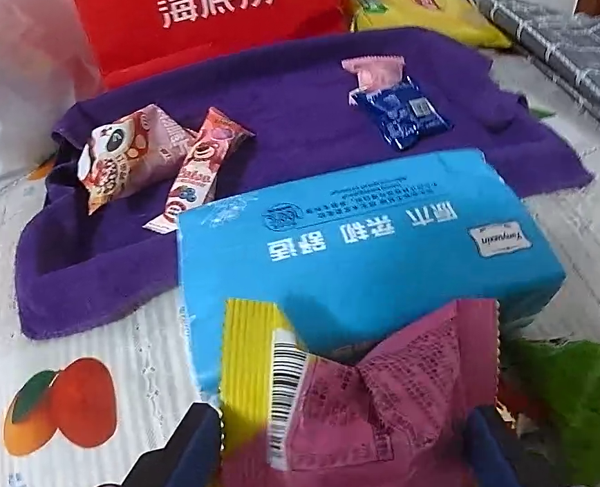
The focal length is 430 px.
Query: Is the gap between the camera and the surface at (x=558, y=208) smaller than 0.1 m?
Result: no
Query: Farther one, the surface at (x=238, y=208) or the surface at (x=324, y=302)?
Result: the surface at (x=238, y=208)
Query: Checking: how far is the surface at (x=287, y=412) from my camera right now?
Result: about 0.101 m
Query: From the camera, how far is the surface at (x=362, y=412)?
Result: about 0.103 m
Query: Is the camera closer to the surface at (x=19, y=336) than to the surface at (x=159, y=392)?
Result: no
